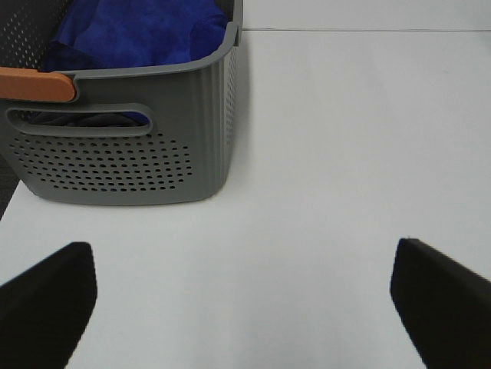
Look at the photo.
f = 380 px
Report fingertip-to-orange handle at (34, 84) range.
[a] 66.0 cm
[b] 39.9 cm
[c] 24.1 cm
c
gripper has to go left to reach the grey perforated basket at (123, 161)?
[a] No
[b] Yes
b
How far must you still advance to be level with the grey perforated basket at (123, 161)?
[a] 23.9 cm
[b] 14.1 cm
a
